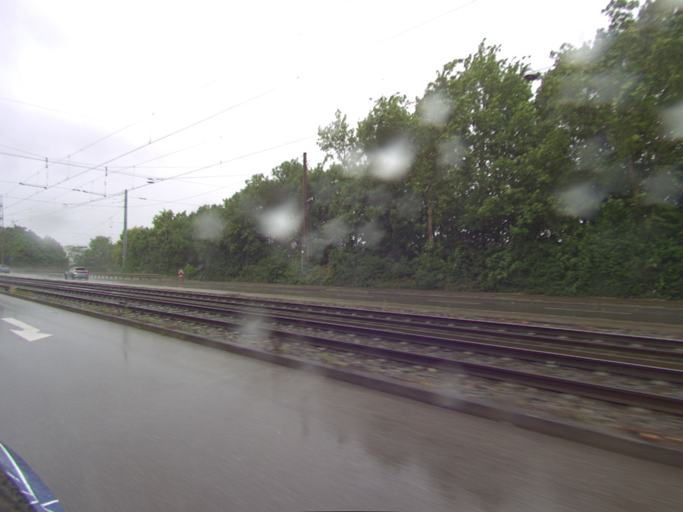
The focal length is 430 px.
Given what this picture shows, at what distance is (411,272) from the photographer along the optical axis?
2997 cm

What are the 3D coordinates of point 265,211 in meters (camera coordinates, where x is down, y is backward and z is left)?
(-4.34, -42.84, 7.63)

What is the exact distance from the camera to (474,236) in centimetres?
2747

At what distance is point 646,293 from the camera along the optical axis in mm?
20776

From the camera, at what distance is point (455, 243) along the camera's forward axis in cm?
2814

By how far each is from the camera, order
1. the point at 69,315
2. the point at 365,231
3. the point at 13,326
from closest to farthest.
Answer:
the point at 13,326 → the point at 69,315 → the point at 365,231

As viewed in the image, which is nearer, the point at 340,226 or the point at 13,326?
the point at 13,326

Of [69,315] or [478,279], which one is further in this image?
[478,279]

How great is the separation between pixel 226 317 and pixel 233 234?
31.1 meters

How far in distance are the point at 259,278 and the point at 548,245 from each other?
26425mm

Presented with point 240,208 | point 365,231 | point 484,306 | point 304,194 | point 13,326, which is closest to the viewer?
point 13,326

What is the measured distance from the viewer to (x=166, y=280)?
45.9 meters

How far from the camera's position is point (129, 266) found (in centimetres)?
5951

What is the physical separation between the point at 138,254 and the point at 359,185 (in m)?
36.6

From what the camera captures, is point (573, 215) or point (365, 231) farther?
point (365, 231)

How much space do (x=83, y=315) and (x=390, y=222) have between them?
23682 mm

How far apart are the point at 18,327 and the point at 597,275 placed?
2423 cm

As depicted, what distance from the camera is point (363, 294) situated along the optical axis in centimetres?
2824

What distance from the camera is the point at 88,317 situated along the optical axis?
1228cm

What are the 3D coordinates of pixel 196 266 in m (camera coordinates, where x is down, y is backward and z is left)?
(1.23, -51.84, 17.45)

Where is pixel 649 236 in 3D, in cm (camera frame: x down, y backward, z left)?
(-94, -2041, -1501)

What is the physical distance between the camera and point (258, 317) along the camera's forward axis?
451 inches

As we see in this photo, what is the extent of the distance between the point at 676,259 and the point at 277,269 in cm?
2955
